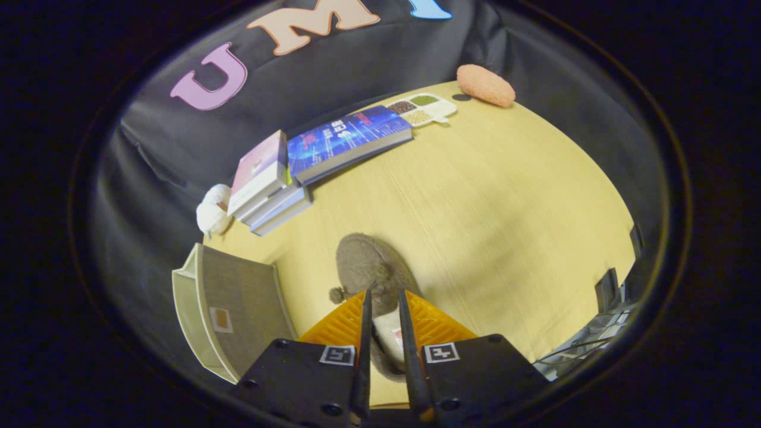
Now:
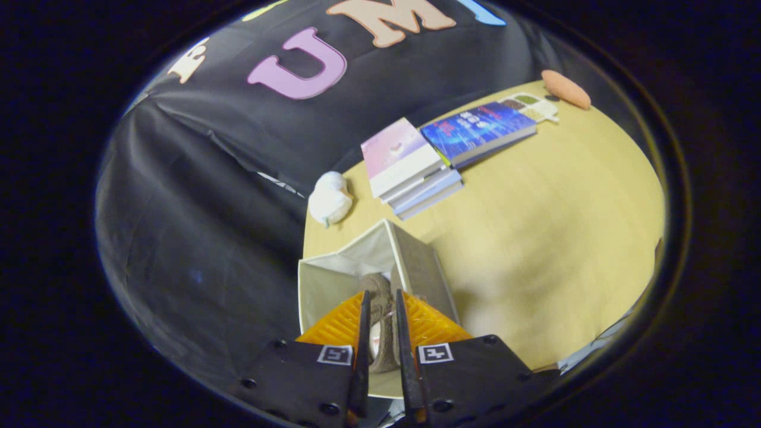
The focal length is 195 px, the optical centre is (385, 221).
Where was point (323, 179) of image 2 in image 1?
[210, 192]
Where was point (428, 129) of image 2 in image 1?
[294, 142]
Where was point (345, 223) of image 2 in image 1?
[227, 235]
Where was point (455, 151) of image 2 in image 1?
[299, 168]
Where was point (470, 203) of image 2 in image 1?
[312, 222]
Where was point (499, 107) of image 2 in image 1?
[378, 111]
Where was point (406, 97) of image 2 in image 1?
[303, 103]
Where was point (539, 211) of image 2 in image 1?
[379, 233]
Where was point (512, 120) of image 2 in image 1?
[380, 126]
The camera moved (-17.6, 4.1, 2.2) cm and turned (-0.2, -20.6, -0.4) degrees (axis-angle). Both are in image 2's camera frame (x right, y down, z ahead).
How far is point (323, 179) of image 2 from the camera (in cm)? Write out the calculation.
In image 1: (210, 192)
Lens distortion: too large to triangulate
Estimated depth ~ 55.3 cm
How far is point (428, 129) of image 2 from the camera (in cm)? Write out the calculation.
In image 1: (294, 142)
Lens distortion: too large to triangulate
Estimated depth ~ 43.7 cm
